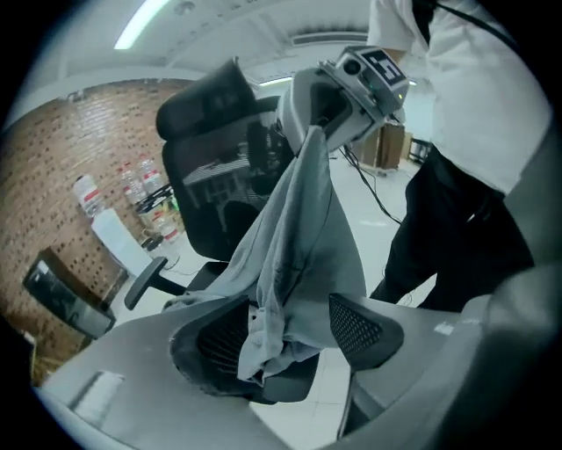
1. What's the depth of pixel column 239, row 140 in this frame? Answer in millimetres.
334 mm.
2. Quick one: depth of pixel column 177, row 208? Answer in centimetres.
159.7 cm.
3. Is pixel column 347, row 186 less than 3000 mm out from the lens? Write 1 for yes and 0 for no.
1
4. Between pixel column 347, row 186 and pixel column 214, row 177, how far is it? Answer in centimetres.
246.4 cm.
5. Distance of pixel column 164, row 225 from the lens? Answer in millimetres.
1274 mm.
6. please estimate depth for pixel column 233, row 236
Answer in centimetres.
51.6 cm.
